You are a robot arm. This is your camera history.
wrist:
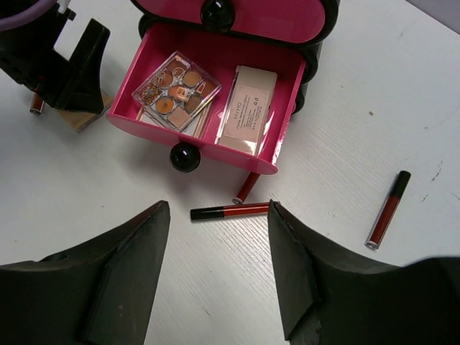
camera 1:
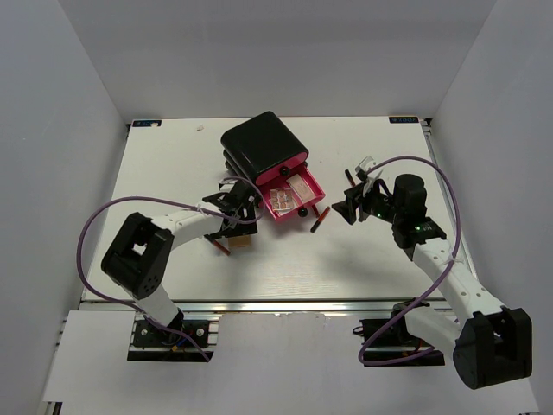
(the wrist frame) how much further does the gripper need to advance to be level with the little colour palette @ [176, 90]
6.9 inches
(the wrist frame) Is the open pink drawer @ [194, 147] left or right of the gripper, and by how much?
1.1 inches left
